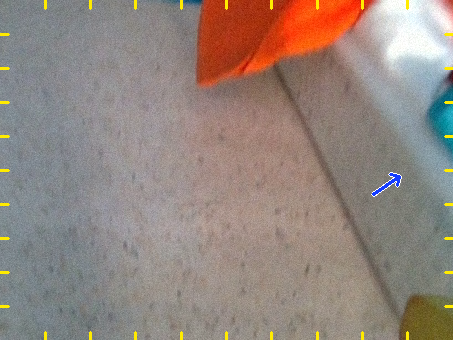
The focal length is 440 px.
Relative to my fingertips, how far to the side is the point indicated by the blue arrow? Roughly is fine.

About 9 cm to the right.

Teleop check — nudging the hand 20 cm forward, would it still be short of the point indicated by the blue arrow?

no

